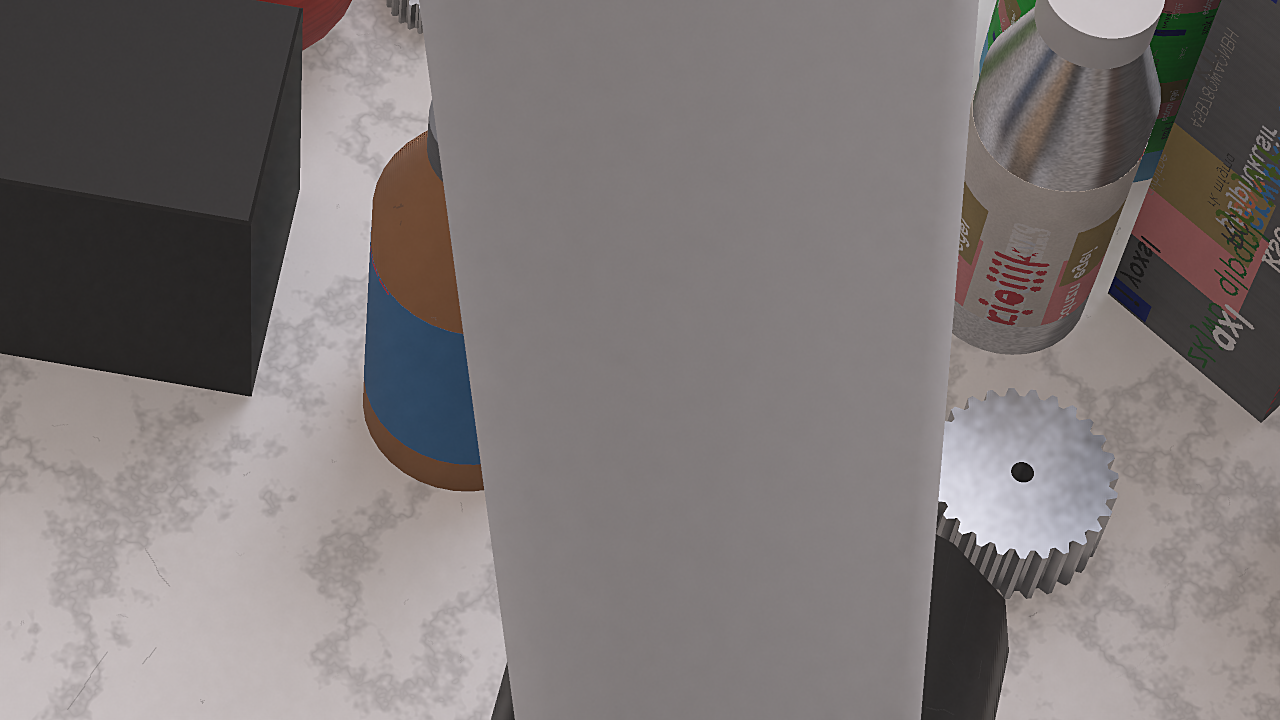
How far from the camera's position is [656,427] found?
57.8 centimetres

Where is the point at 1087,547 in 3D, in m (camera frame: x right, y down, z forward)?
(0.117, 0.049, 0.948)

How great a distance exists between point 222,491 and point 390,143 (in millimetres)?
119

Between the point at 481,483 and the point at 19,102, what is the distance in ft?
0.52

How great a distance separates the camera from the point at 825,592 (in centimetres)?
63.3

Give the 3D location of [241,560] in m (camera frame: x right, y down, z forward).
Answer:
(-0.103, 0.052, 0.940)

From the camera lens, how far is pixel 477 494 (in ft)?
3.14

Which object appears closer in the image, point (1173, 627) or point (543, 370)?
point (543, 370)

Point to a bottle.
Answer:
(1051, 166)

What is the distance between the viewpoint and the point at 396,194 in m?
0.88

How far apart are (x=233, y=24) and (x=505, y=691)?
20.9 centimetres

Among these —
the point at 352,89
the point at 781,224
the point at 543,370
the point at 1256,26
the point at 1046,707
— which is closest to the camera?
the point at 781,224

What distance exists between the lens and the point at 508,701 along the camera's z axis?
79.6cm

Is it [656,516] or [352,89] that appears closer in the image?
[656,516]

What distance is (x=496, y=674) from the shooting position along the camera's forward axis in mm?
930

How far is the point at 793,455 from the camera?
589 millimetres

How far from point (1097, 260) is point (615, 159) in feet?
1.53

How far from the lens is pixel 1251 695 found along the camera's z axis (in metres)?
0.95
